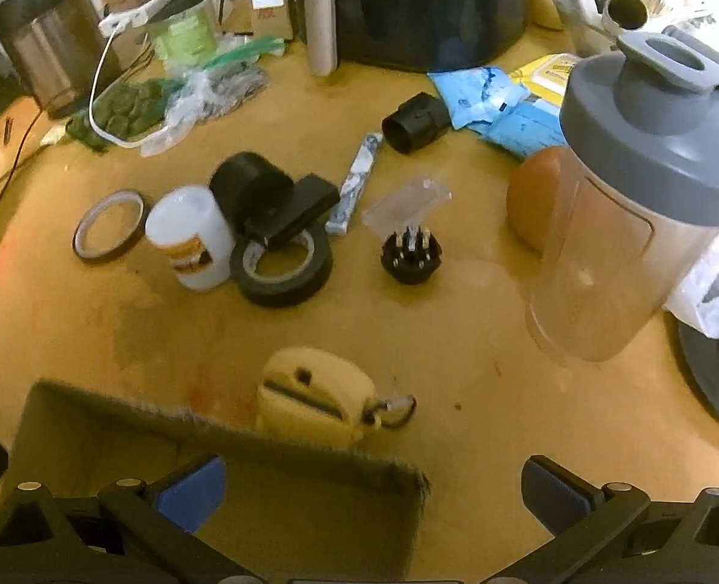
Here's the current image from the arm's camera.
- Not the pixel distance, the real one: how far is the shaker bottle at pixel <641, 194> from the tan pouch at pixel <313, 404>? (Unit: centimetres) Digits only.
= 18.2
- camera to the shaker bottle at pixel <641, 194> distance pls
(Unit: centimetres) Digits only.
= 13.5
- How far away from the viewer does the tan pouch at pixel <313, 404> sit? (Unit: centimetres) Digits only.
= 23.1
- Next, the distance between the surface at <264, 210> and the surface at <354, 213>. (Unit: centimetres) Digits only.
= 7.3
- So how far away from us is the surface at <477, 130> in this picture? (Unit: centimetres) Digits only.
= 39.4
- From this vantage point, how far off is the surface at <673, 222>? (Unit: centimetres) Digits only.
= 13.9
